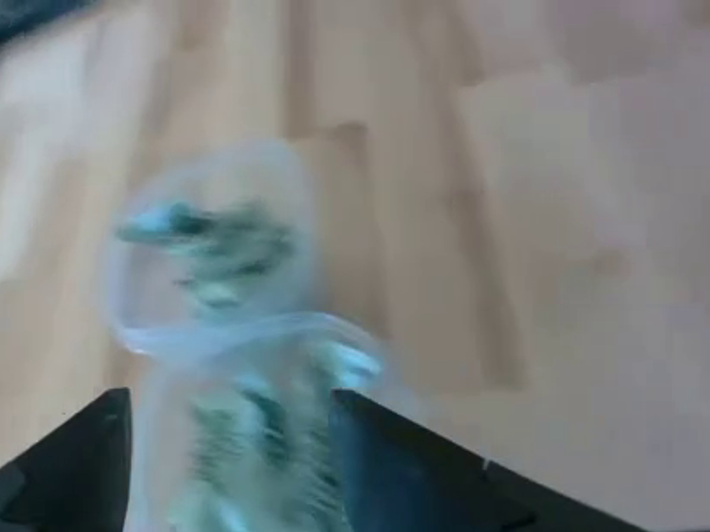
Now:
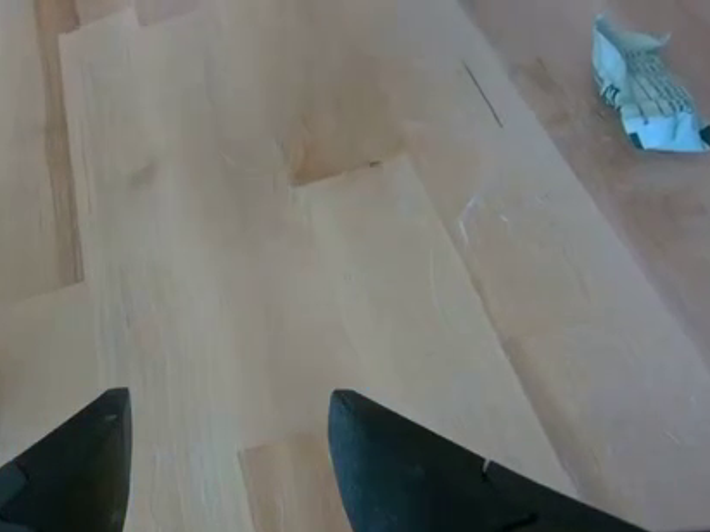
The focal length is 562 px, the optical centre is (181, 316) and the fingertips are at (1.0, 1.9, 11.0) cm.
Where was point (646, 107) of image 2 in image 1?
out of view
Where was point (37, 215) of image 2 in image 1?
[454, 296]
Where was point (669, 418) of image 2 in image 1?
out of view
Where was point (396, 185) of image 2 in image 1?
out of view
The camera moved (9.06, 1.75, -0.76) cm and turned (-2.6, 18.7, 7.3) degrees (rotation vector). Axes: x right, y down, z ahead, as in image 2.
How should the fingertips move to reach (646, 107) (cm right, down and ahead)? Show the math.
Same point in image 1: out of view, so can't triangulate
Depth by eye ≈ 17.6 cm
Right of the camera ≈ 14.8 cm
Down from the camera ≈ -6.6 cm
From the fingertips = (right, down, depth) − fingertips = (14.8, -6.6, 17.6) − (1.0, 1.9, 11.0) = (13.8, -8.5, 6.6) cm
Is that point where the fingertips would close? no
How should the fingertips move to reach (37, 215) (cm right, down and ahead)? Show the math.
Same point in image 1: (454, 296)
Lens distortion: small
With the camera's turn undone = (454, 296) rotated by (2.6, -18.7, -7.3) degrees = (247, 253)
Shift in x = 247 − 37 = 210 px
Pixels from centre = 247 − 181 = 66 px
Depth = (focal length × move right − pixels from centre × move ahead) ÷ shift = (562 × 9.06 − 66 × (-0.76)) ÷ 210 = (5091.72 − (-50.16)) ÷ 210 = 5141.88 ÷ 210 = 24.5 cm
Right of the camera = (x − centre x) × depth ÷ focal length = (37 − 181) × 24.5 ÷ 562 = -6.3 cm
Down from the camera = (y − centre y) × depth ÷ focal length = (215 − 316) × 24.5 ÷ 562 = -4.4 cm
From the fingertips = (right, down, depth) − fingertips = (-6.3, -4.4, 24.5) − (1.0, 1.9, 11.0) = (-7.3, -6.3, 13.5) cm
Is that point where the fingertips would close? no
